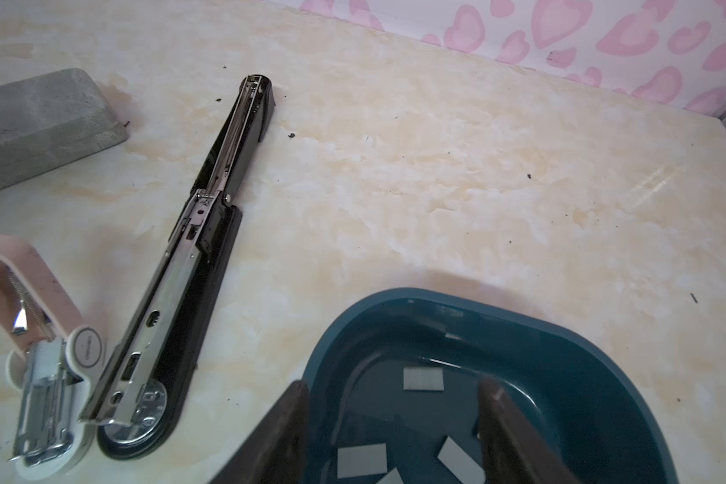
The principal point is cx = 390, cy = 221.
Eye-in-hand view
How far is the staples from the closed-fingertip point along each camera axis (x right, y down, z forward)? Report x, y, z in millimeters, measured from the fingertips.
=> (21, 41, 94)
